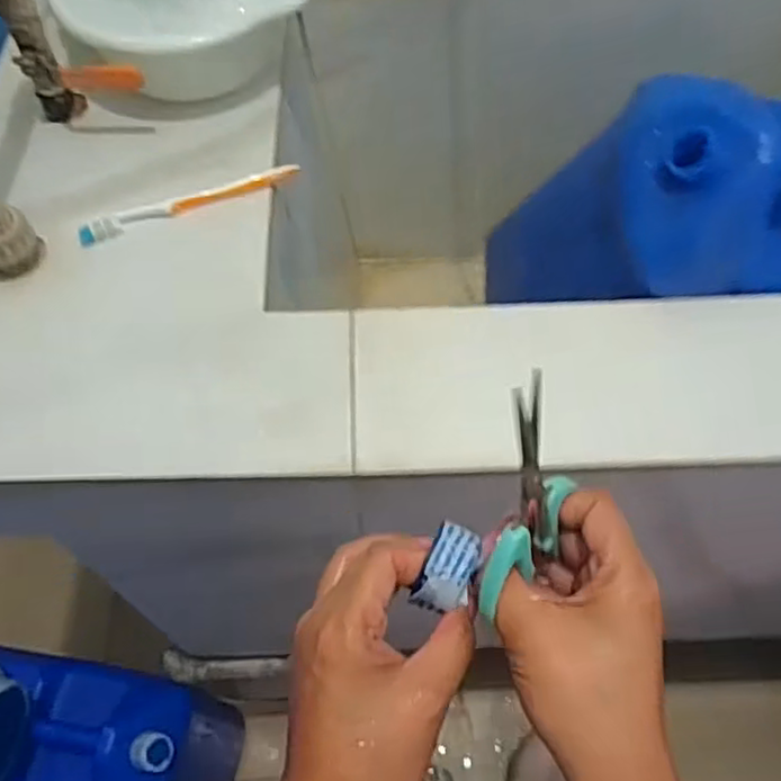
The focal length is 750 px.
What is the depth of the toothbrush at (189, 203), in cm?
59.3
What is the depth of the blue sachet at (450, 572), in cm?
32.5
